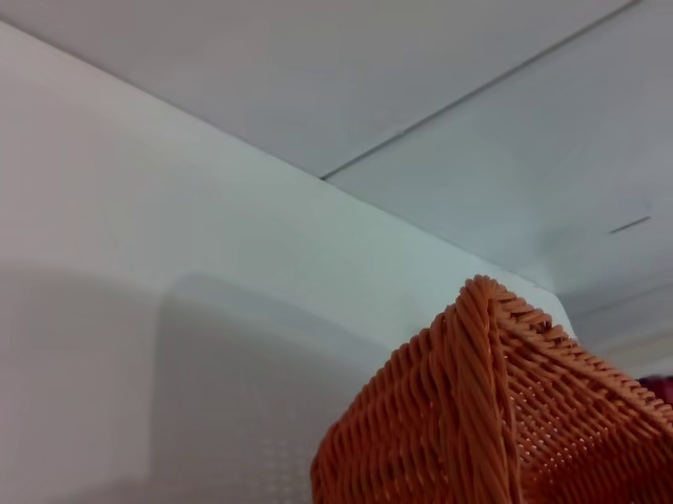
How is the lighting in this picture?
The lighting is rather dim and muted, with soft shadows on the pale surfaces.
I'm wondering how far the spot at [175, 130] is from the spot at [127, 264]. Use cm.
A string stretched from the spot at [127, 264] to the spot at [175, 130] would measure 9.6 centimetres.
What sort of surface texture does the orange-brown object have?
It has a woven, wicker-like texture of interlaced strands.
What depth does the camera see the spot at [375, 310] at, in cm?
From the viewpoint of this photo, the spot at [375, 310] is 44.5 centimetres away.
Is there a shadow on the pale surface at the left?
Yes, there is.
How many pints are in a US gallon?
Eight pints
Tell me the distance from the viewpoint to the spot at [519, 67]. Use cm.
The distance between the lens and the spot at [519, 67] is 38.9 centimetres.
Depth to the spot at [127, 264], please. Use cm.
Judging by eye, the spot at [127, 264] is 27.4 centimetres from the camera.
